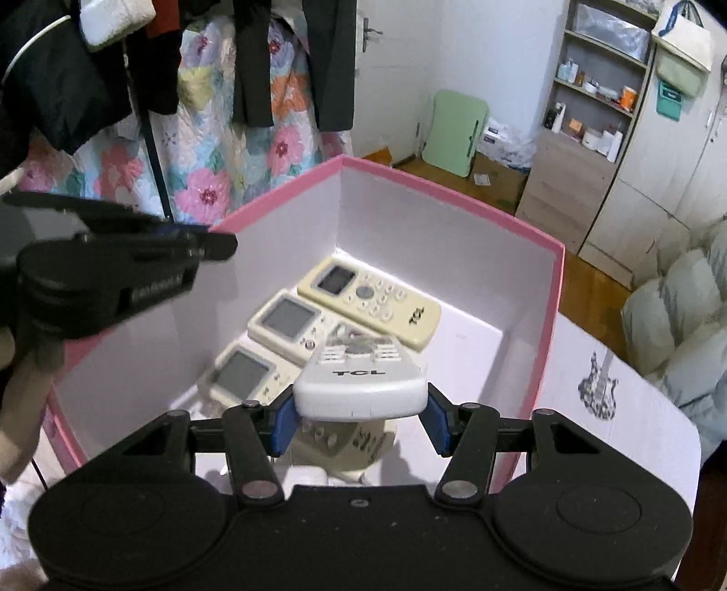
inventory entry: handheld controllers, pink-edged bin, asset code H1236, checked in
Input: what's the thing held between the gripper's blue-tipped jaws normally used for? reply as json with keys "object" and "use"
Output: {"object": "remote control", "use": "operating an appliance from a distance"}
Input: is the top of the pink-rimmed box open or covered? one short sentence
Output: the top of the box is open.
Input: Is the yellowed TCL remote located at [370, 305] farther from the camera than the white TCL remote located at [361, 382]?
Output: yes
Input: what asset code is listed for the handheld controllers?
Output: H1236
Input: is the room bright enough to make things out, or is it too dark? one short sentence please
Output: it's bright enough to make things out clearly.
